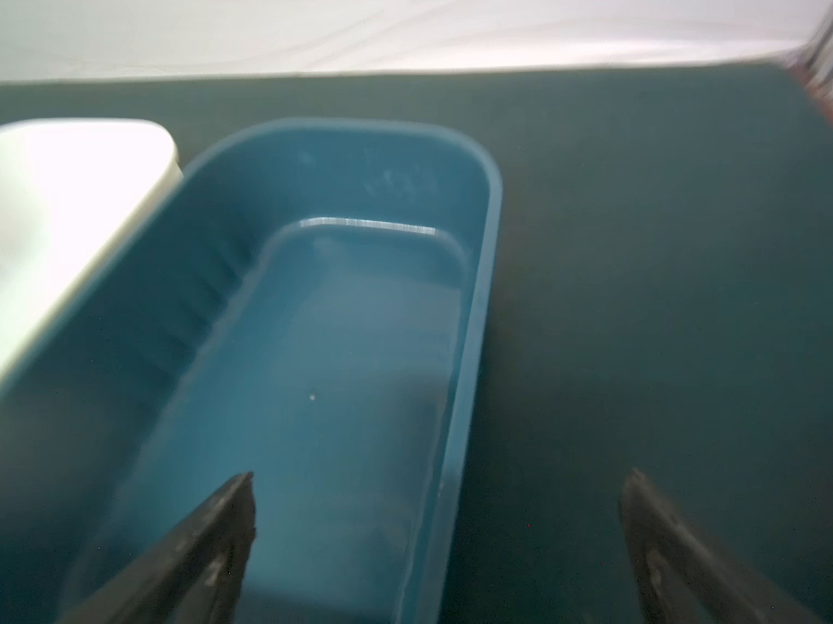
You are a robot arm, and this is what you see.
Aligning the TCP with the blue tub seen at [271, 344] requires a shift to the left.
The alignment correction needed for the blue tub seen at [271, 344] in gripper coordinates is 8.9 centimetres left and 3.1 centimetres down.
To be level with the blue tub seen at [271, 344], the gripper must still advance 10.5 centimetres.
